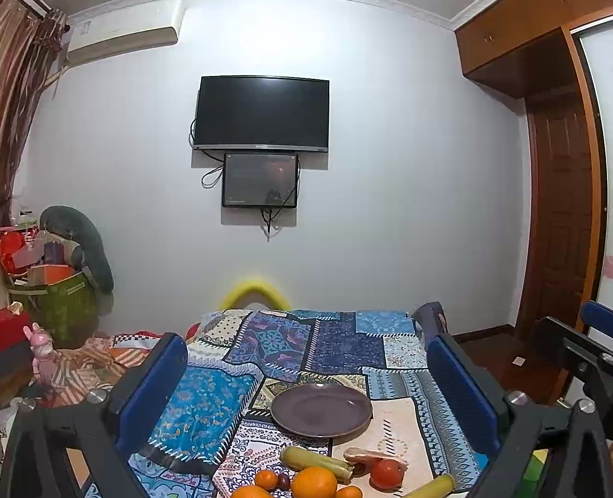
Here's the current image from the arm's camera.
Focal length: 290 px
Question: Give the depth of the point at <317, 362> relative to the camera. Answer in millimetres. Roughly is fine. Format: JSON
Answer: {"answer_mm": 711}

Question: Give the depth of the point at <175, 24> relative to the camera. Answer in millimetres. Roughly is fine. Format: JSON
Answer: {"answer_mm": 1195}

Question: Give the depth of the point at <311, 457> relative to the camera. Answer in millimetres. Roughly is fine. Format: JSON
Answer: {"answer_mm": 346}

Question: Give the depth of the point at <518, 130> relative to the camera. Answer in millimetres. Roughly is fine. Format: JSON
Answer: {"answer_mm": 1778}

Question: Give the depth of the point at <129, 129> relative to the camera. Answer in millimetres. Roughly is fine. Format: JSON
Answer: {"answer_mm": 1357}

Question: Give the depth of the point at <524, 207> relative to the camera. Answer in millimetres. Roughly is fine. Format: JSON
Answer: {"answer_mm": 1856}

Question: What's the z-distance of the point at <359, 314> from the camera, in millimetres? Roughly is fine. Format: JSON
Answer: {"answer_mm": 909}

